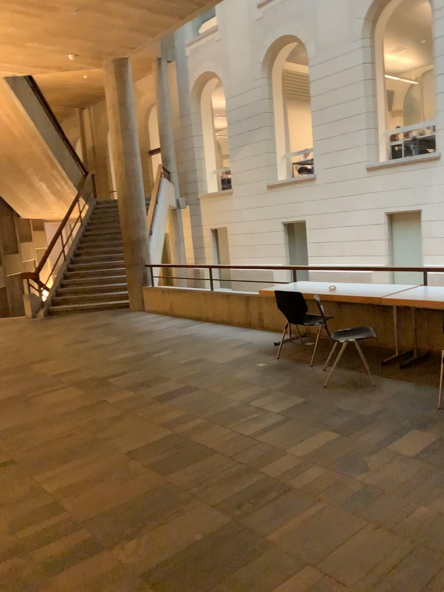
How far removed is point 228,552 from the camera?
237 centimetres

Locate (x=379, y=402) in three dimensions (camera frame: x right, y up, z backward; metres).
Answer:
(1.30, -0.90, -4.09)

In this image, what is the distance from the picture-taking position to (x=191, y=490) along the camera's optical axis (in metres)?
2.96

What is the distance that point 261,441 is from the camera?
3.54 meters

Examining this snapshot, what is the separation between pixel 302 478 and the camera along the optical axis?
2979mm

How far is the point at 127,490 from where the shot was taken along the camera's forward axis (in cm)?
301

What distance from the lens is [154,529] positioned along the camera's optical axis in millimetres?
2600

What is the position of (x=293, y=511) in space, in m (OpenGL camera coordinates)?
(0.38, -1.17, -2.65)

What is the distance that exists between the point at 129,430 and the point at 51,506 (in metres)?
1.07

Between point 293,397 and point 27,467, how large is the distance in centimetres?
222

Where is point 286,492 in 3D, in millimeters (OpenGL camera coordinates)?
(369, -1147, -2840)

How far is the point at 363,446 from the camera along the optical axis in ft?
10.9

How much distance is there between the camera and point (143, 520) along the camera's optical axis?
2.69 metres

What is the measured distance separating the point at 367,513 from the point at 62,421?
2.69 m

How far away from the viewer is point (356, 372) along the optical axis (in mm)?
4867
